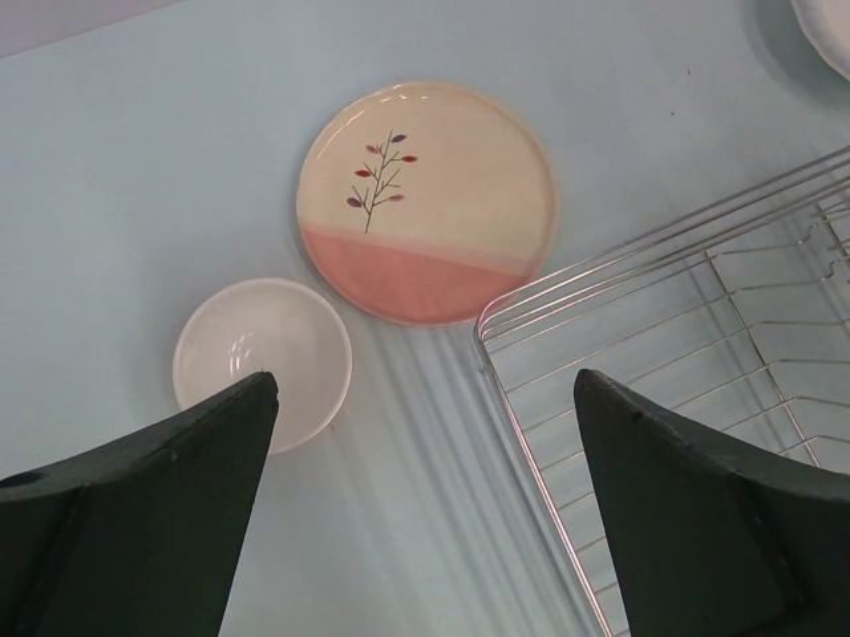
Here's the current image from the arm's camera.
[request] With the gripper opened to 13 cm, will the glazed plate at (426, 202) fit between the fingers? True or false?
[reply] False
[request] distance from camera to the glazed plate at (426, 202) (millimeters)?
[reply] Somewhere near 421 mm.
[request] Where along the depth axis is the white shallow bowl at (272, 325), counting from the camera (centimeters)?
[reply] It's 39.4 cm away.
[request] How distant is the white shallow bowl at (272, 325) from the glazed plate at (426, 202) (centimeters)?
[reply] Straight line: 15.6 cm.
